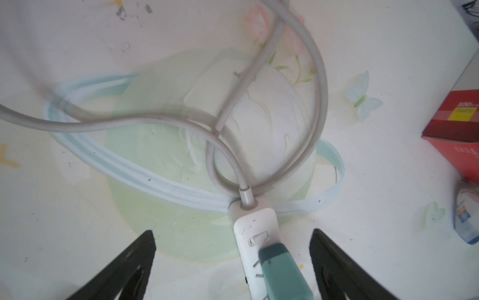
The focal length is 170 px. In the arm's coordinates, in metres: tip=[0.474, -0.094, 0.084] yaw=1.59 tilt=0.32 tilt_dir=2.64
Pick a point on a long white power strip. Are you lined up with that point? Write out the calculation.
Long white power strip: pixel (242, 228)
Where the gripper would land: (223, 188)
Offset right in the picture ≈ 0.014 m
Offset up in the picture ≈ -0.027 m
Picture right, in the arm's axes = (cos(yaw), sin(yaw)) = (cos(1.59), sin(1.59)) = (-0.019, 1.000)
Picture up, in the arm's axes = (-sin(yaw), cos(yaw)) = (-1.000, -0.019)
Move = offset right · picture right + offset up · picture up = 0.014 · (-0.019, 1.000) + (-0.027) · (-1.000, -0.019) = (0.027, 0.015) m
Target = tip + move = (0.474, -0.094) + (0.027, 0.015) = (0.501, -0.079) m
Length of the move = √(0.027² + 0.015²) = 0.031 m
Lined up (within 0.02 m)? 0.031 ≥ 0.02, so no
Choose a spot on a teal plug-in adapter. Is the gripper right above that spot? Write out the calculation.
Teal plug-in adapter: pixel (280, 272)
Where the gripper would land: (223, 188)
Offset right in the picture ≈ 0.040 m
Offset up in the picture ≈ -0.048 m
Picture right, in the arm's axes = (cos(yaw), sin(yaw)) = (cos(1.59), sin(1.59)) = (-0.019, 1.000)
Picture up, in the arm's axes = (-sin(yaw), cos(yaw)) = (-1.000, -0.019)
Move = offset right · picture right + offset up · picture up = 0.040 · (-0.019, 1.000) + (-0.048) · (-1.000, -0.019) = (0.047, 0.041) m
Target = tip + move = (0.474, -0.094) + (0.047, 0.041) = (0.521, -0.053) m
Length of the move = √(0.047² + 0.041²) = 0.062 m
Lined up (within 0.02 m)? 0.062 ≥ 0.02, so no
